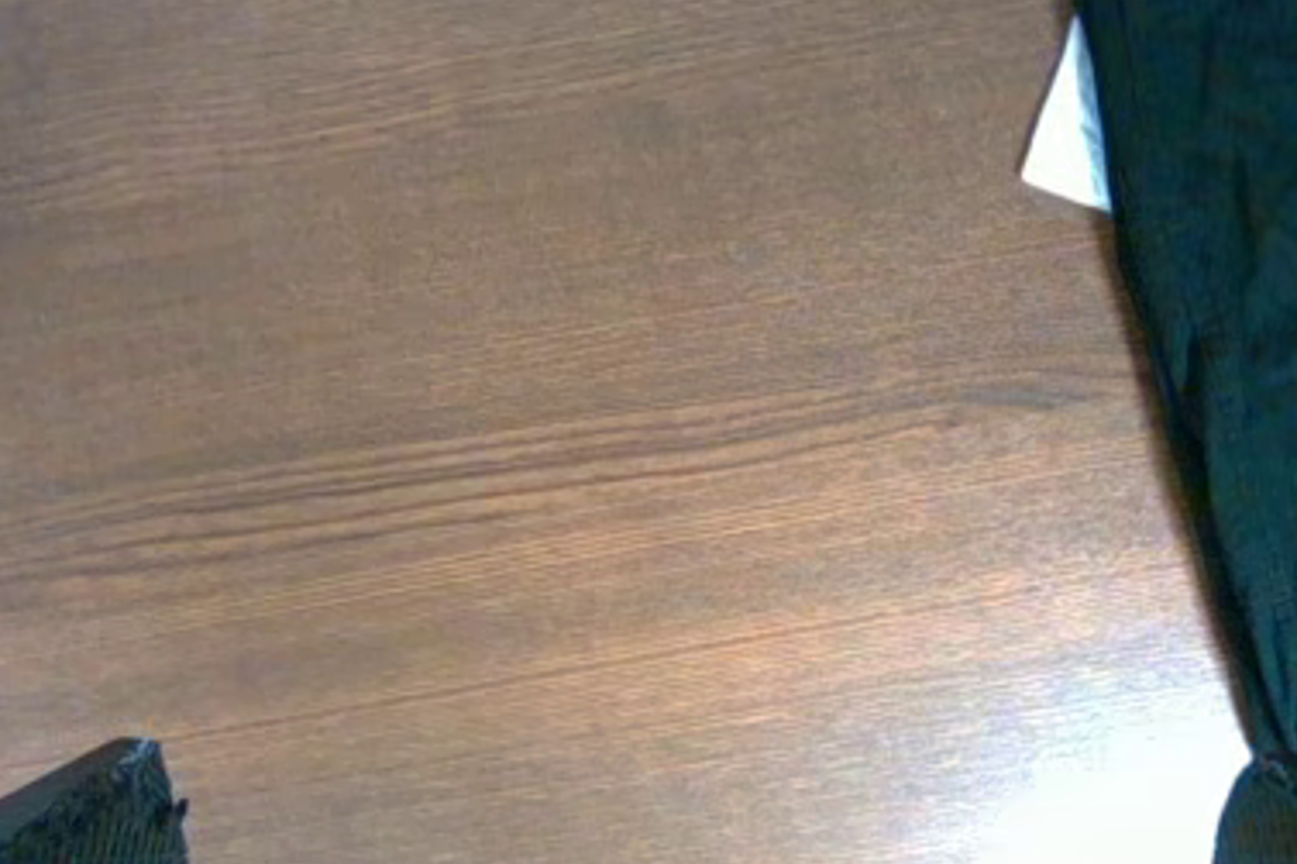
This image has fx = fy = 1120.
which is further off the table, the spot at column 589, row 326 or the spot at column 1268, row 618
spot at column 1268, row 618
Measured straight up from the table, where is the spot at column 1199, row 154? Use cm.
2.3
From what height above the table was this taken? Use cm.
47.1
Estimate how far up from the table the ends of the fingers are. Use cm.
37.2
